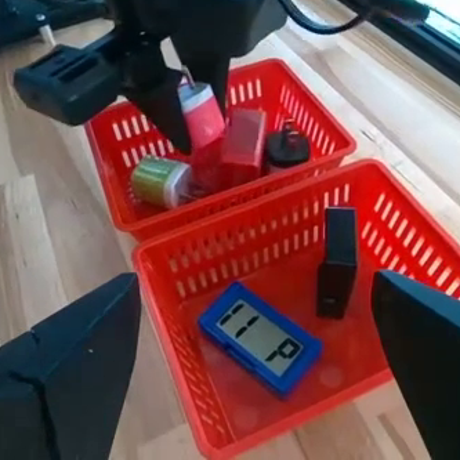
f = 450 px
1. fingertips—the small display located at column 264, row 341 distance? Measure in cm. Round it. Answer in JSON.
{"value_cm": 14}
